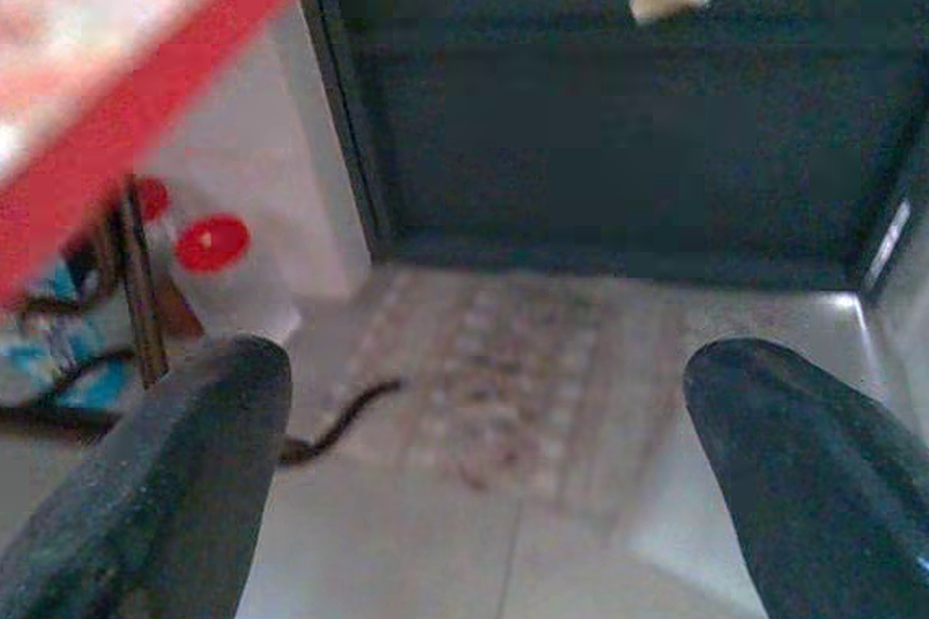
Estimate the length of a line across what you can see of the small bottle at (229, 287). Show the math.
Physical size ≈ 12.7 cm
Edge pixels: (194, 310), (271, 262)
Size in the image = √((271 − 194)² + (310 − 262)²) = 91 px
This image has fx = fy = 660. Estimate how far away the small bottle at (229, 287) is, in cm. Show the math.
Depth = focal length × physical size ÷ size in the image = 660 × 12.7 ÷ 91 = 92.1 cm
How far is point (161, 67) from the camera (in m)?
0.159
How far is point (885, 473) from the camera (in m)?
0.063
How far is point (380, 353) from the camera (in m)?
0.955
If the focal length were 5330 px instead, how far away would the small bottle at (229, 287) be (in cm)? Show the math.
Depth = focal length × physical size ÷ size in the image = 5330 × 12.7 ÷ 91 = 743.9 cm
